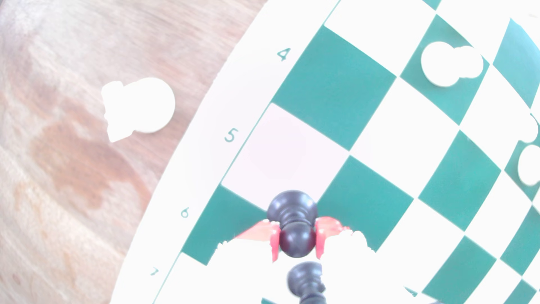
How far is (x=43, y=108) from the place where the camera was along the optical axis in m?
0.129

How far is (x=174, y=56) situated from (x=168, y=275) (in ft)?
0.322

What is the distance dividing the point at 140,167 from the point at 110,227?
0.036 m

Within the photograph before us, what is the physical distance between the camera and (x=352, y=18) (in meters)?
0.127

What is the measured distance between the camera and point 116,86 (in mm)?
99

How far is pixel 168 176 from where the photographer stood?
13.7 cm

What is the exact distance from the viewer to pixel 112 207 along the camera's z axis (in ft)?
0.460

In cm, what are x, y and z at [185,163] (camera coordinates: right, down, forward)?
(-4.0, 0.2, 13.6)

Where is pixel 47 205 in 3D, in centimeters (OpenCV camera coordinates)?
(-12.4, 2.4, 13.9)

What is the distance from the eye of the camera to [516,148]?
0.140 metres

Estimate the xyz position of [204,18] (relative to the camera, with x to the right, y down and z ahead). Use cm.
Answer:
(-3.2, -5.7, 12.6)

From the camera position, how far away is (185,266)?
0.145m

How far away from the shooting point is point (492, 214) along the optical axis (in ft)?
0.481

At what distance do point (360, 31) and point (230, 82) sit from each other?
0.056m

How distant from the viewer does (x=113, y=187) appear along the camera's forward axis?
0.455 ft

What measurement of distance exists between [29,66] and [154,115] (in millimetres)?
88

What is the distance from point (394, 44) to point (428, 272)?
0.359 feet

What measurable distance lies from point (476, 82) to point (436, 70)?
0.085ft
